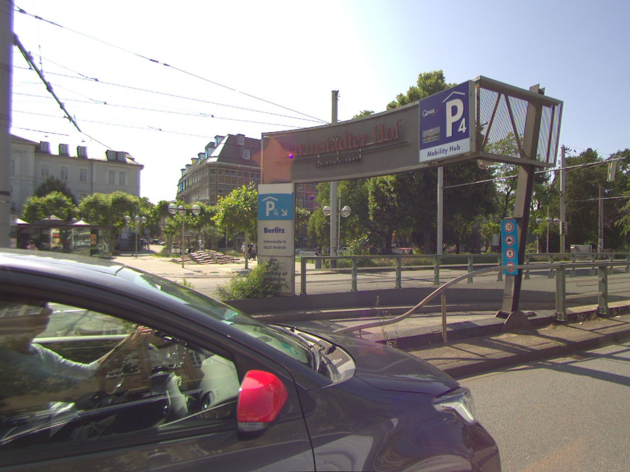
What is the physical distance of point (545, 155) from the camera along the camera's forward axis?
683 cm

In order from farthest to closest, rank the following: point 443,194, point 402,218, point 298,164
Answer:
point 402,218 → point 443,194 → point 298,164

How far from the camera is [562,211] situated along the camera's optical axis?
42.1 meters

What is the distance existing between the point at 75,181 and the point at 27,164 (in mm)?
6105

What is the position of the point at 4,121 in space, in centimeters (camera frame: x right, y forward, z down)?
(-515, 675, -184)

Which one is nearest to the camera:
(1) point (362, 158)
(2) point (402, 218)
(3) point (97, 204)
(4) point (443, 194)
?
(1) point (362, 158)

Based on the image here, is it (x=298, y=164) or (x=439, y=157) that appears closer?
(x=439, y=157)

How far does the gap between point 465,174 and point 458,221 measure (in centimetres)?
3744

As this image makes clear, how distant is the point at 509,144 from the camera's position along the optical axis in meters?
6.30

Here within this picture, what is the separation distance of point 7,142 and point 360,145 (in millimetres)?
6247

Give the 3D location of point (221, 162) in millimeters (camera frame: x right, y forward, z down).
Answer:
(-17404, 73475, -13205)

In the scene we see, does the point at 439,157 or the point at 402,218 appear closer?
the point at 439,157

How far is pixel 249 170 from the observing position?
76.4 m

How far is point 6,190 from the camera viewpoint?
22.7 feet

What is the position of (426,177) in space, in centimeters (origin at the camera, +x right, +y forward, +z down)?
(900, 3080, -447)

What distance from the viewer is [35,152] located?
59.8m

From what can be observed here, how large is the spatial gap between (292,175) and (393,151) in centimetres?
251

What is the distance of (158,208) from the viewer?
47.5 meters

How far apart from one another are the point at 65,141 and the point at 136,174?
35.0ft

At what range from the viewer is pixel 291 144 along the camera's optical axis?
904cm

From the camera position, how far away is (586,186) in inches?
1649

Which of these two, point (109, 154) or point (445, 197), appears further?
point (109, 154)

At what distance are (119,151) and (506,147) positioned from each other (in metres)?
70.6
